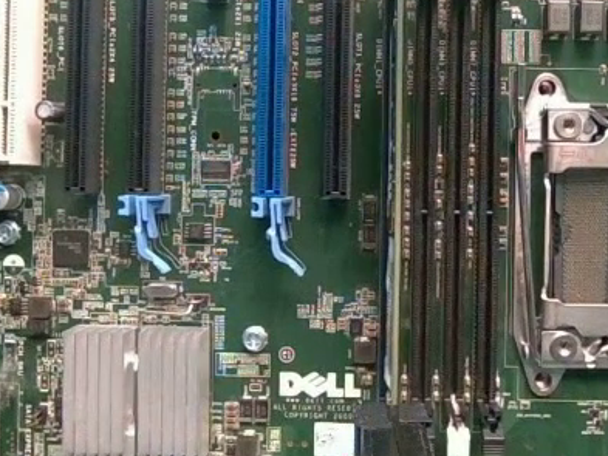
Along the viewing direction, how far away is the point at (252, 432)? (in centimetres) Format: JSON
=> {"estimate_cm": 20.6}
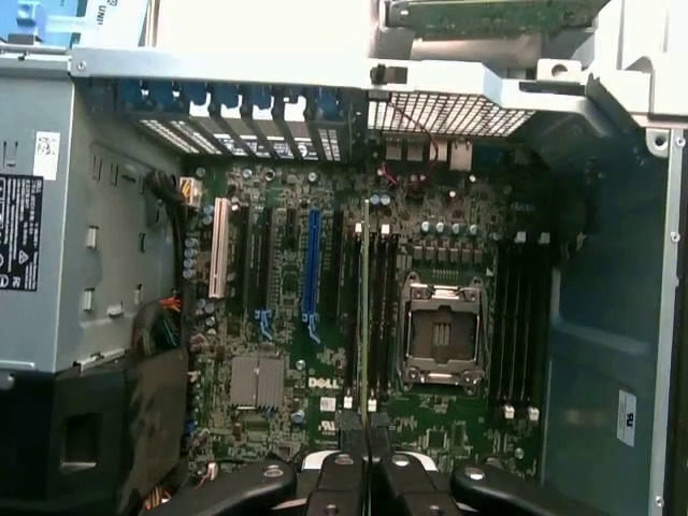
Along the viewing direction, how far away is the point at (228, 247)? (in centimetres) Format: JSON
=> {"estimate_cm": 37.6}
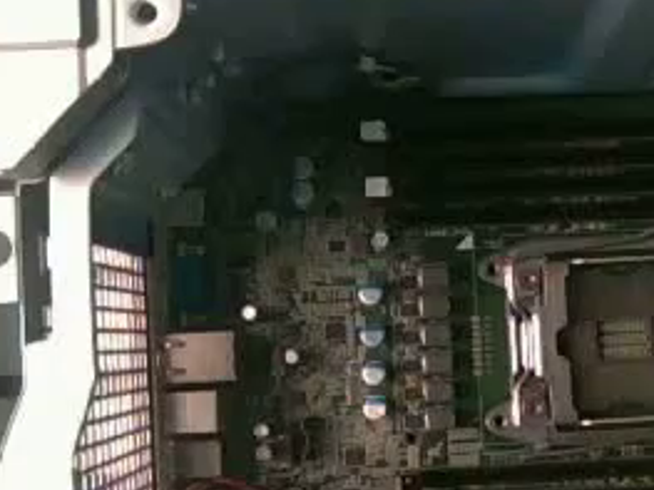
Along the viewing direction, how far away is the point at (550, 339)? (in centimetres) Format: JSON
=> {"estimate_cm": 34.6}
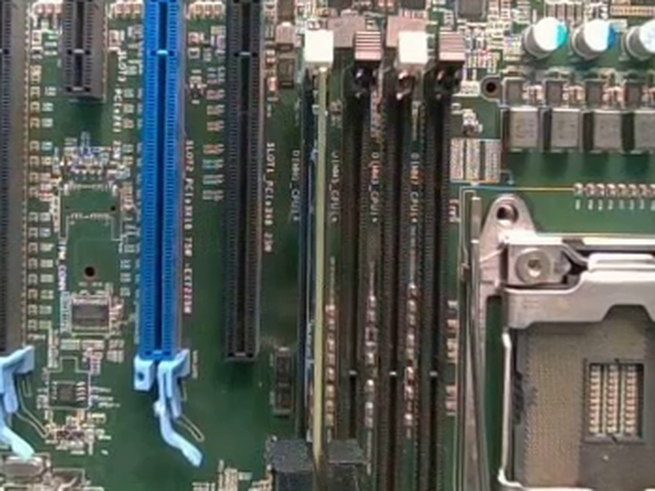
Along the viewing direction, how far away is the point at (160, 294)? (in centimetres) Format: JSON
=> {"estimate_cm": 18.7}
